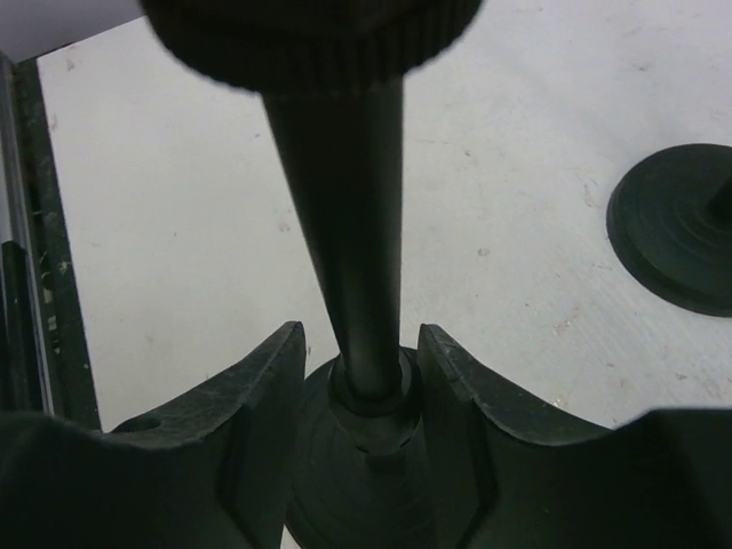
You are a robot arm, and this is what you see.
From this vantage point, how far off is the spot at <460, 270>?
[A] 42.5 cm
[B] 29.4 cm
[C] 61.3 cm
B
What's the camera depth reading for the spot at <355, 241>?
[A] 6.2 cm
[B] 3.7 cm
A
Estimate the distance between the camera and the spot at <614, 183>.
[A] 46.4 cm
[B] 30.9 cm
B
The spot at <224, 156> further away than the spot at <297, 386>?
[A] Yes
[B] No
A
